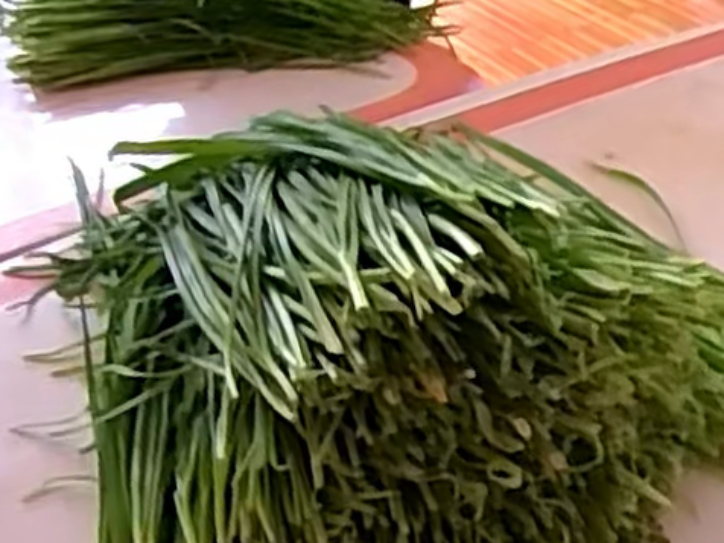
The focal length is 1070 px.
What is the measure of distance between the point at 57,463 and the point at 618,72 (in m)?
0.477

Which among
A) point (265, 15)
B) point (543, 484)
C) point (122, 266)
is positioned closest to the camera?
point (543, 484)

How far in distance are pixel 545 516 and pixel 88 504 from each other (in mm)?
204

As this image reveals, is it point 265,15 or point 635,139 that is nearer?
point 635,139

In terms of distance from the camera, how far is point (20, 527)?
1.504ft

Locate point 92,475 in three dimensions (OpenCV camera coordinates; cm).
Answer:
(-11.9, 9.0, 48.1)

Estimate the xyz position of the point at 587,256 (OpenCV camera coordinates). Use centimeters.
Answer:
(8.6, -0.6, 40.2)

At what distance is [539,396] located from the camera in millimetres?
374

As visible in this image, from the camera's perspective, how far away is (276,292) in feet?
1.307

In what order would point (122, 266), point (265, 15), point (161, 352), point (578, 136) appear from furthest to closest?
point (265, 15)
point (578, 136)
point (122, 266)
point (161, 352)

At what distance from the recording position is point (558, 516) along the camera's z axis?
384 mm

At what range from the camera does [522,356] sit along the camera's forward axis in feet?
1.230

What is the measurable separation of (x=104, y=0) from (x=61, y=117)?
9.5cm

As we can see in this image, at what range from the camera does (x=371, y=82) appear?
0.791m

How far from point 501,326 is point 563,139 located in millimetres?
336

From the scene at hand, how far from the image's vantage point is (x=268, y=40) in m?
0.814

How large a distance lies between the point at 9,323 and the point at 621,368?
0.333 m

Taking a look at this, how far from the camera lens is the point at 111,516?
1.382 feet

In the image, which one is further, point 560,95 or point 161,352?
point 560,95

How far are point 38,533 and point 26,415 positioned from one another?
7.3cm

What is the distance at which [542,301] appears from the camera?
37.1 cm

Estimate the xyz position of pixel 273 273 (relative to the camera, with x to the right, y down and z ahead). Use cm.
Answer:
(-3.3, 0.1, 40.0)

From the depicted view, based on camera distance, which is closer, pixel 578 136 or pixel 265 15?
pixel 578 136
